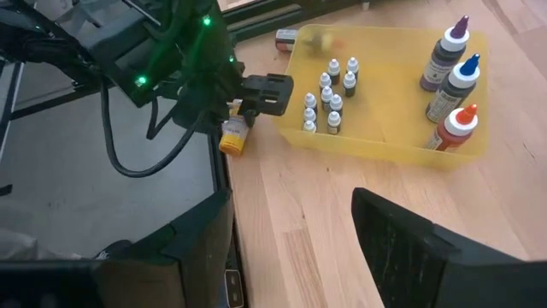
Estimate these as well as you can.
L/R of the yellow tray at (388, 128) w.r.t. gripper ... right
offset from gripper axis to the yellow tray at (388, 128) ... 0.158 metres right, 0.054 metres down
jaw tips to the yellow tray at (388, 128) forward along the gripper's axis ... 0.295 metres
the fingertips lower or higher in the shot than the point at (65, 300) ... higher
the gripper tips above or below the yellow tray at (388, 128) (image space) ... below
